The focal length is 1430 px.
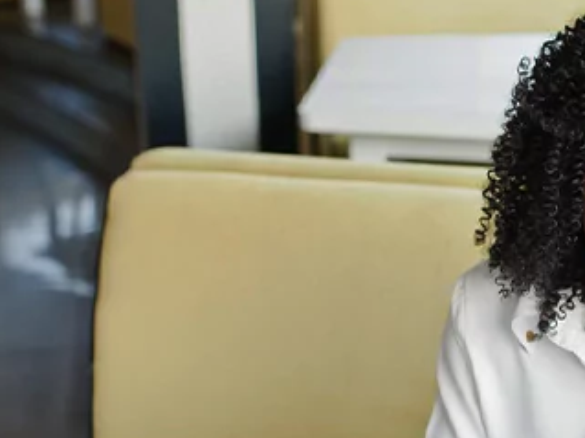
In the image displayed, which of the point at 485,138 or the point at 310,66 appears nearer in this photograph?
the point at 485,138

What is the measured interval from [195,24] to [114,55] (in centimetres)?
368

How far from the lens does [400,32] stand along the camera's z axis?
3.40 meters

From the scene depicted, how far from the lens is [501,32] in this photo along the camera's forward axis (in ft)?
11.4

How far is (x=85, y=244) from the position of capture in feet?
13.6

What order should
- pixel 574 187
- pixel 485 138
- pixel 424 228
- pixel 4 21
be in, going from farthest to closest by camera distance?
1. pixel 4 21
2. pixel 485 138
3. pixel 424 228
4. pixel 574 187

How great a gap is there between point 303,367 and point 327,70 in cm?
109

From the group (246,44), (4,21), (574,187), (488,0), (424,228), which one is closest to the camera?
(574,187)

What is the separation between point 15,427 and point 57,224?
143 cm

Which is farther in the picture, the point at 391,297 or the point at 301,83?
the point at 301,83

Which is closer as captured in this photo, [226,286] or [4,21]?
[226,286]

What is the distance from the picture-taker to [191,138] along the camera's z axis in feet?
9.48

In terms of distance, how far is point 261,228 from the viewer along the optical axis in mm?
1725

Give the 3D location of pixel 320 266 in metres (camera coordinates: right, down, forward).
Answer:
(0.03, 0.06, 1.70)

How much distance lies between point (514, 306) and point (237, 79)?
1.63 meters

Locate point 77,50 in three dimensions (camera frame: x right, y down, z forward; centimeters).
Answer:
(-94, -74, 651)

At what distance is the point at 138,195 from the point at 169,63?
3.50ft

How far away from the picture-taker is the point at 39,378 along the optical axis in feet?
10.6

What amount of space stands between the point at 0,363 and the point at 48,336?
172 mm

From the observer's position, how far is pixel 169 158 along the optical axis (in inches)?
74.8

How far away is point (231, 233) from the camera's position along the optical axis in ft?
5.70

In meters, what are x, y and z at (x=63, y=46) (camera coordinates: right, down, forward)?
(-1.01, -0.77, 6.60)

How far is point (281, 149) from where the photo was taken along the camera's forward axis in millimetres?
2960
